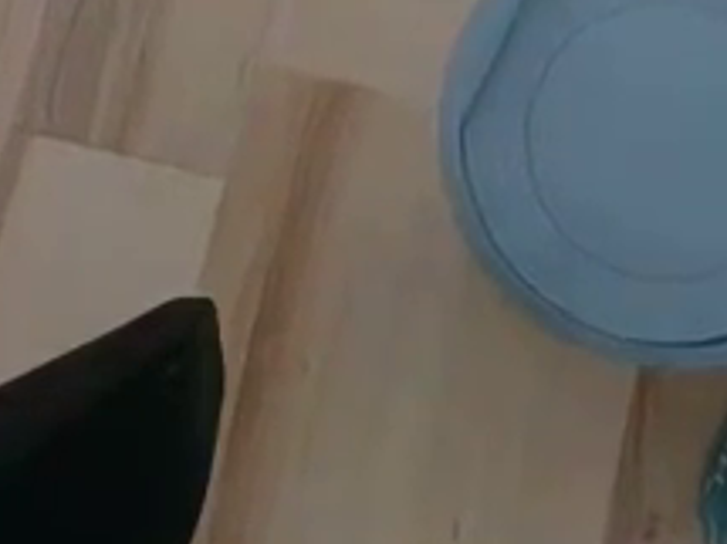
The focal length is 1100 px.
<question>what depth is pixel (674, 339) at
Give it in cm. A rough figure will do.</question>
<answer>15 cm</answer>
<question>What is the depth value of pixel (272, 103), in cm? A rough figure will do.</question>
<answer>24 cm</answer>
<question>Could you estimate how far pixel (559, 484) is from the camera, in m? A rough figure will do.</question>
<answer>0.23 m</answer>
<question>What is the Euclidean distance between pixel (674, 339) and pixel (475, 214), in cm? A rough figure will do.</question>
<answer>3 cm</answer>
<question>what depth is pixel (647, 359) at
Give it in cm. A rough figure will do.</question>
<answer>15 cm</answer>
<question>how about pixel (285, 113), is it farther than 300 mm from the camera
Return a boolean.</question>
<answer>False</answer>
